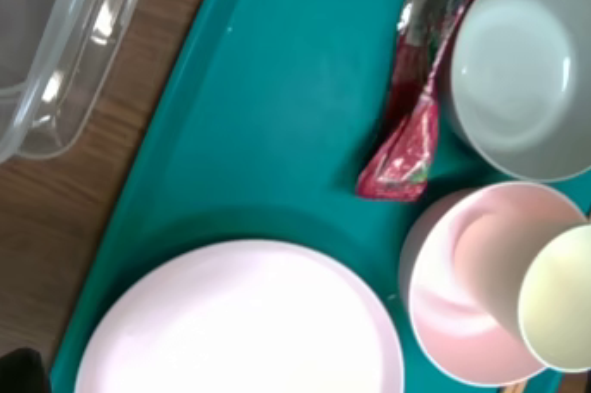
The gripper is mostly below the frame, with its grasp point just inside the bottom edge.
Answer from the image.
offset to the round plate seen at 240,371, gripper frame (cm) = left: 4.6, down: 17.4, forward: 17.7
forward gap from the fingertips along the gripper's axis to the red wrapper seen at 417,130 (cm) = 21.7
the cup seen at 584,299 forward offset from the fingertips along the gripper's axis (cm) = 15.4
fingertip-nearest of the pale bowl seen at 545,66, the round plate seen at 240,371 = round plate
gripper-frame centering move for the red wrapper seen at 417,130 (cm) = right: 5.4, down: 3.7
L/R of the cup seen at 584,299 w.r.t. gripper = right
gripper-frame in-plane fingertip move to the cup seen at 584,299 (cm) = right: 13.3, down: 10.3
